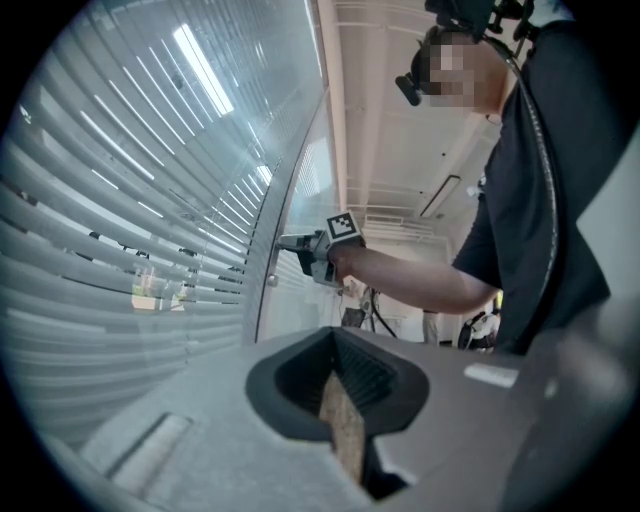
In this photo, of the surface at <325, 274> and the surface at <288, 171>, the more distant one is the surface at <288, 171>.
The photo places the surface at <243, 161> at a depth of 11 inches.
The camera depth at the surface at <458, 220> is 112 inches.
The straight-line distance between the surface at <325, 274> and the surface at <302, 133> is 24 inches.
